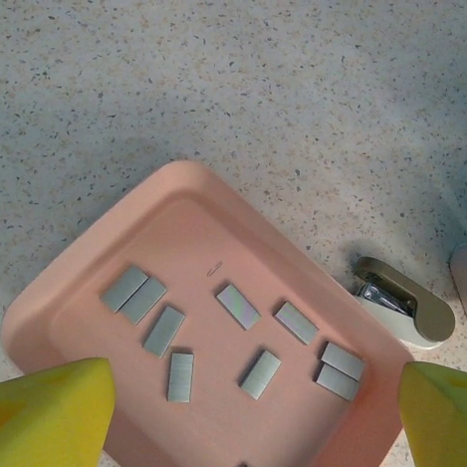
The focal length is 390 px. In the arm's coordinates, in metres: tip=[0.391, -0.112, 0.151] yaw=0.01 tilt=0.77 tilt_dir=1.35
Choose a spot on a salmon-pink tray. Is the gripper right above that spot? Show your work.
Salmon-pink tray: pixel (184, 228)
Going straight down, the gripper lands at: (205, 359)
Error right in the image ≈ -0.015 m
Error up in the image ≈ 0.077 m
Image right, in the arm's axes = (cos(yaw), sin(yaw)) = (cos(0.01), sin(0.01)) = (1.000, 0.010)
Image up, in the arm's axes = (-sin(yaw), cos(yaw)) = (-0.010, 1.000)
Move = error right · image right + error up · image up = -0.015 · (1.000, 0.010) + 0.077 · (-0.010, 1.000) = (-0.016, 0.077) m
Target = tip + move = (0.391, -0.112) + (-0.016, 0.077) = (0.375, -0.035) m
Distance to move = √((-0.016)² + 0.077²) = 0.079 m
Lined up (within 0.02 m)? 0.079 ≥ 0.02, so no
